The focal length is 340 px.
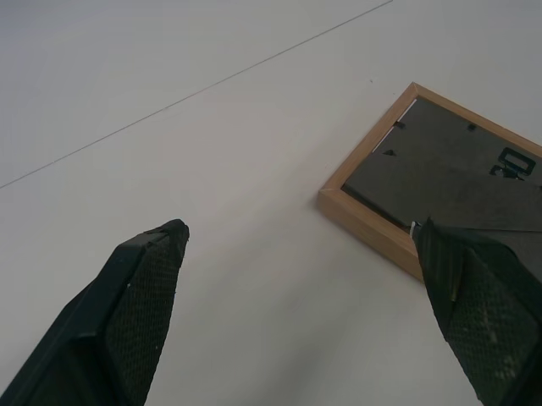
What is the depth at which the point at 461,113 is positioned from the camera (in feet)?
0.731

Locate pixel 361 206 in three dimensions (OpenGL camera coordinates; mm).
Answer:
(51, -1, -186)

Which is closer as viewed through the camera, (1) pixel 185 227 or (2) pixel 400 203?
(1) pixel 185 227

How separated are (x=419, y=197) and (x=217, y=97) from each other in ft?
0.509

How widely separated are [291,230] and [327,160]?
56 millimetres

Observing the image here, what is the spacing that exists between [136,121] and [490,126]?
0.242 meters

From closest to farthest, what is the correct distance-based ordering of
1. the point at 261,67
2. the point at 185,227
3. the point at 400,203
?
the point at 185,227 < the point at 400,203 < the point at 261,67

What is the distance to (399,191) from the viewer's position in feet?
0.623

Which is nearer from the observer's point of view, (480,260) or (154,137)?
(480,260)

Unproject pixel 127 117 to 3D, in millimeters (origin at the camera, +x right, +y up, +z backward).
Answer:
(-102, 62, -235)

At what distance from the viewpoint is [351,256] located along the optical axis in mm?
188

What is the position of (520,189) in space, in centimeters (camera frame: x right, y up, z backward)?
(14.7, 0.9, -19.2)

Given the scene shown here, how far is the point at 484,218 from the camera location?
0.182 metres

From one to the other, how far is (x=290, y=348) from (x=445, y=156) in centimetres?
14.8

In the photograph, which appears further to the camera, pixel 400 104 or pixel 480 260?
pixel 400 104

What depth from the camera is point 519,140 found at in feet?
0.697

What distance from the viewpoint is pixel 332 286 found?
17.9 centimetres

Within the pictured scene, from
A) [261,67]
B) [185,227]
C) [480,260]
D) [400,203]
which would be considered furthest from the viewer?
[261,67]

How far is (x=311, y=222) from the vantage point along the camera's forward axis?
0.198m

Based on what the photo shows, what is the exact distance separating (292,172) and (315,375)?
0.385 feet

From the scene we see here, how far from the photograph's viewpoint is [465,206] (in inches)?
7.30

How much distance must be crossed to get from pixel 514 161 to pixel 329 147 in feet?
0.377

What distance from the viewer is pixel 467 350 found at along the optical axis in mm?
72
